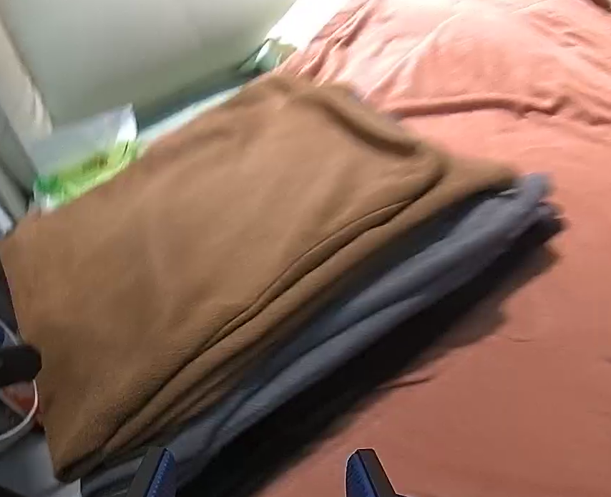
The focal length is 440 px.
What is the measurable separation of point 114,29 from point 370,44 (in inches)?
17.37

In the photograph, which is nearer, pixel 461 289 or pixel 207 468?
pixel 207 468

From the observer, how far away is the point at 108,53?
722 millimetres

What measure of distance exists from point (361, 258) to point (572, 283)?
0.196 m

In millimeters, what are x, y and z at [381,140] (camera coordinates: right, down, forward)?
(51, -73, 300)

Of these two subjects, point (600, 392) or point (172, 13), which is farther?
point (172, 13)

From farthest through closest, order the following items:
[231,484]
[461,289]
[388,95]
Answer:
[388,95] > [461,289] > [231,484]

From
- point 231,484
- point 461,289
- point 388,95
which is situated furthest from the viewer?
point 388,95

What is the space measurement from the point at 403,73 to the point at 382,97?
65 millimetres

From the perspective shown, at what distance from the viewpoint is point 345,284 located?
24.4 cm

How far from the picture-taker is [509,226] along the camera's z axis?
0.858 feet

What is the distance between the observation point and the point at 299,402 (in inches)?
10.19

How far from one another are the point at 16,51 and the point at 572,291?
84.3cm

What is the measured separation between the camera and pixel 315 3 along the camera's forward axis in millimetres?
682

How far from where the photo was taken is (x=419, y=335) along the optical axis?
0.292 metres

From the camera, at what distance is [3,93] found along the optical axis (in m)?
0.644

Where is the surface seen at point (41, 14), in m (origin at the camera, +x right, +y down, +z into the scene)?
(-0.425, -0.432, 0.623)

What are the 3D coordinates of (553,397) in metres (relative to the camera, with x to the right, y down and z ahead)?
(0.157, 0.083, 0.246)

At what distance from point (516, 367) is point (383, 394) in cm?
9.1

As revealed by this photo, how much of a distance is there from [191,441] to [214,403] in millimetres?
24

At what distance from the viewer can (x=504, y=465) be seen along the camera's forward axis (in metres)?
0.215

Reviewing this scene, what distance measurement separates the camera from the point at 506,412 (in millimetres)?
241

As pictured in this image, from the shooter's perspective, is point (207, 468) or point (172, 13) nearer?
point (207, 468)
